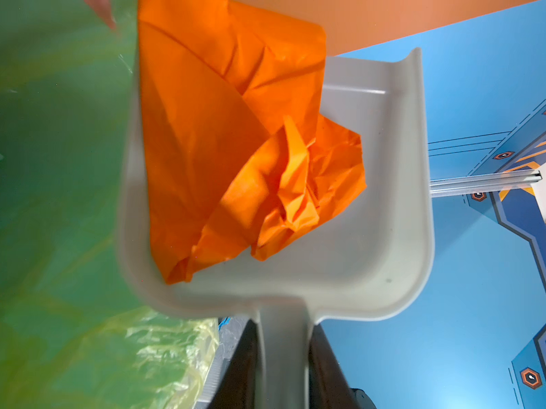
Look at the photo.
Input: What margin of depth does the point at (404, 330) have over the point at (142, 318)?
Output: 602 millimetres
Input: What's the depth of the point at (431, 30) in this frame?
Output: 313 millimetres
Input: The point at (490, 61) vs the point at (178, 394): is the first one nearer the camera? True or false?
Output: False
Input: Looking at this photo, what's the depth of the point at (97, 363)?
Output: 102 millimetres
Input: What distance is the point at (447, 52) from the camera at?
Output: 345 millimetres
